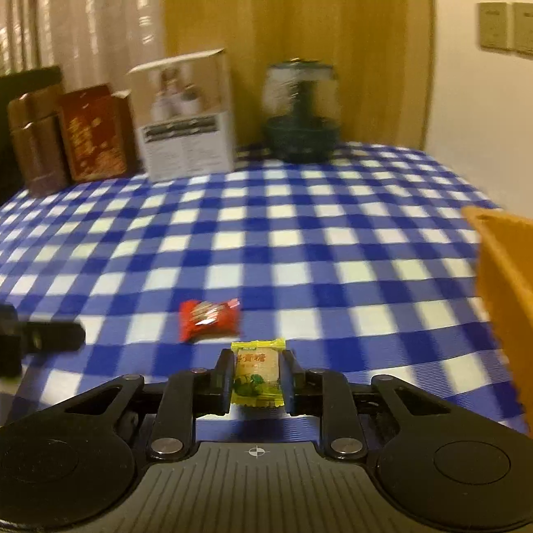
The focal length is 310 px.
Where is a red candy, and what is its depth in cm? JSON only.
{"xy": [209, 320], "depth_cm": 20.0}
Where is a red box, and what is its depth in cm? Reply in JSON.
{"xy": [95, 135], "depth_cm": 40.4}
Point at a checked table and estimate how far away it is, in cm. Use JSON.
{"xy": [298, 254], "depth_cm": 27.1}
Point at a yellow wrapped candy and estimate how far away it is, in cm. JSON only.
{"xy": [257, 374], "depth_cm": 13.2}
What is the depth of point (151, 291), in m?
0.243
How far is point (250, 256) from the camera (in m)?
0.273
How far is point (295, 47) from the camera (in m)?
0.415
